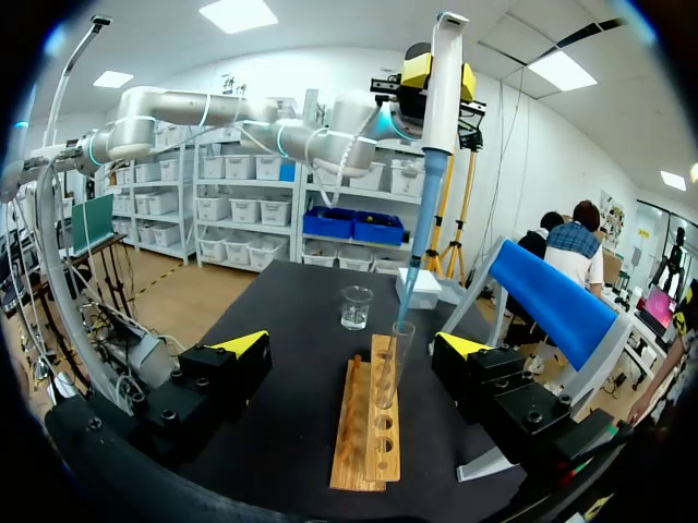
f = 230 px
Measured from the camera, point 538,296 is 0.2 metres away.
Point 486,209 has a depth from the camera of 2.3 metres.
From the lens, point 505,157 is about 2.1 metres away.
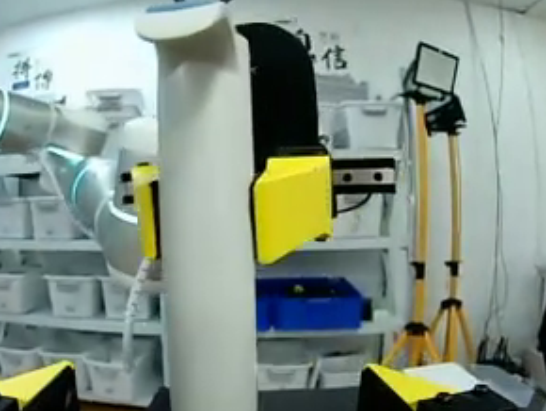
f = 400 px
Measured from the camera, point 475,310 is 2.4 metres away.
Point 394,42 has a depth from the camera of 2.4 metres.
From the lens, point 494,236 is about 2.4 metres away.
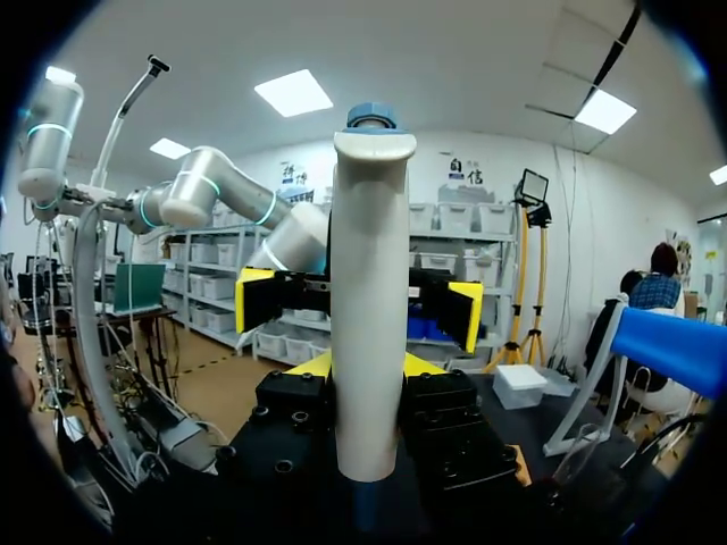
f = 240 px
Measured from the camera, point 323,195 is 2.6 metres away.
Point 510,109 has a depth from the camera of 1.6 metres.
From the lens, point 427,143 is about 2.3 metres away.
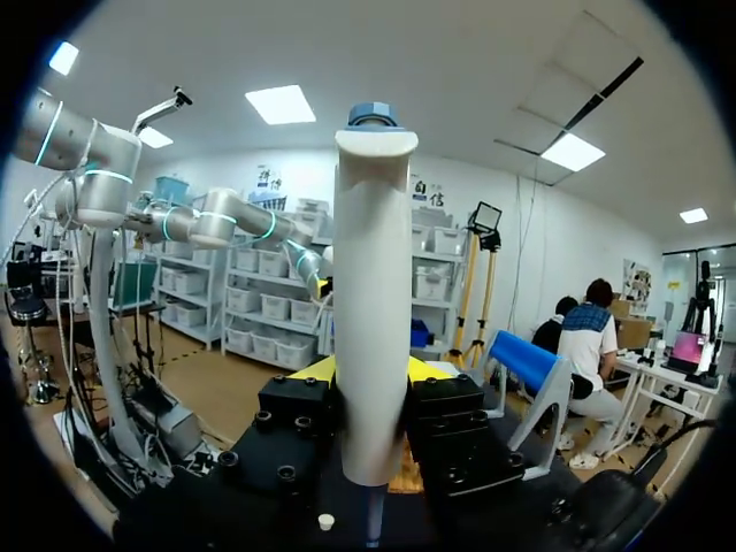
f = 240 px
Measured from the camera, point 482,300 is 2.5 metres away.
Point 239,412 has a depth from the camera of 1.3 metres.
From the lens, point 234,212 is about 0.6 metres away.
